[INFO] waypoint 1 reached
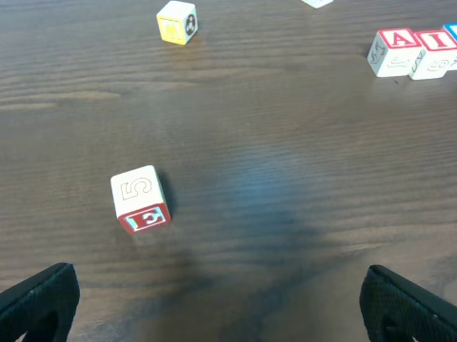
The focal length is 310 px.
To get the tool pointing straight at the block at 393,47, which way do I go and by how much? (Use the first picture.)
Right 153 millimetres / up 52 millimetres.

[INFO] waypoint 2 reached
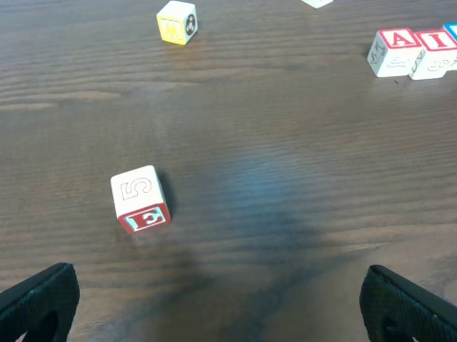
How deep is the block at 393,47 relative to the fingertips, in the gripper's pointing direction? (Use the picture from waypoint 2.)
213 millimetres.

